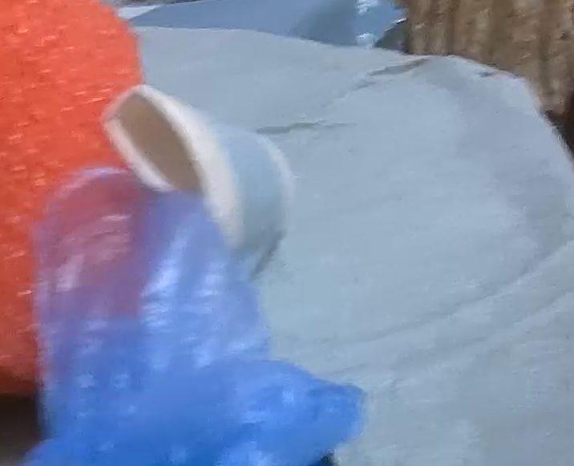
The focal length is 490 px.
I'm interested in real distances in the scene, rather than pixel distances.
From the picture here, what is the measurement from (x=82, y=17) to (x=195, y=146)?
8.3cm

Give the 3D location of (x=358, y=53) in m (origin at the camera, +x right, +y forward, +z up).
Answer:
(0.067, 0.404, 0.155)

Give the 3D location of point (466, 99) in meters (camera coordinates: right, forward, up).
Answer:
(0.132, 0.332, 0.100)

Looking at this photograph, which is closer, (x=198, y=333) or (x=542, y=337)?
(x=198, y=333)

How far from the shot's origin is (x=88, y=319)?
0.087m

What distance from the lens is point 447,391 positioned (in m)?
0.143

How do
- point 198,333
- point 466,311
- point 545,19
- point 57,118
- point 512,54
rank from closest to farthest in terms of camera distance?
point 198,333 < point 57,118 < point 466,311 < point 545,19 < point 512,54

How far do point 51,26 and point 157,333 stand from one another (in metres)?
0.107

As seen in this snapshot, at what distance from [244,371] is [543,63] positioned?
84.13 inches

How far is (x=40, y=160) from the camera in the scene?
0.350ft

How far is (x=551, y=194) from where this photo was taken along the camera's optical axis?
0.229 meters

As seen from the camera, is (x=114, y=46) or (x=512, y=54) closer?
(x=114, y=46)

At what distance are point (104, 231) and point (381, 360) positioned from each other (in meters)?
0.099

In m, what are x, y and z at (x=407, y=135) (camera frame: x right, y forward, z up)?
(0.072, 0.283, 0.059)

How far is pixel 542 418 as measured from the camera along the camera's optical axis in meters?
0.129

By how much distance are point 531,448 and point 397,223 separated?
11.5cm

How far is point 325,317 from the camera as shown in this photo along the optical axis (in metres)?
0.169

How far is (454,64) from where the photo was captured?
1.243 feet

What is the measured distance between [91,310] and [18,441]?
0.073 metres

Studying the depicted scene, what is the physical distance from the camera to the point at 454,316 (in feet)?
0.558

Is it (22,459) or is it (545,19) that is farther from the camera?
(545,19)

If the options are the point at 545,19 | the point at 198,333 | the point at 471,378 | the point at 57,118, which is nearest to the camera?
the point at 198,333

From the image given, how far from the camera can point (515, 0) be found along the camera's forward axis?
5.662 ft
